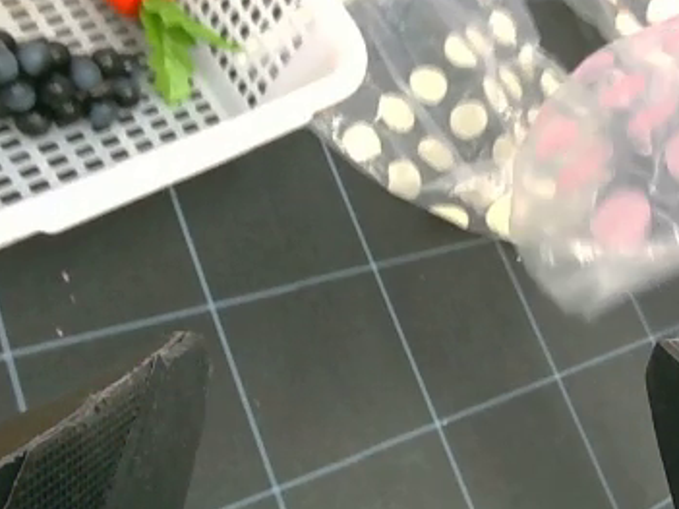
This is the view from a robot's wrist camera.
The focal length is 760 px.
### Compute the norm of the vector from point column 149, row 142 to point column 95, row 393. [millimeters] Roughly is fine. Just the number.
367

### Let me know the depth of point column 401, row 33. [millimeters] Roughly is fine. Just the number.
574

### How far off is point column 515, row 488 from whoever took this picture? [millimeters] Roughly is fine. Just the number.
462

### Point column 236, row 329 and point column 509, row 248: which of them is farther from the lens?
point column 509, row 248

### How far does point column 95, row 393 lie from the point of view of this shot? [millimeters] Roughly is fine. Just the number.
117

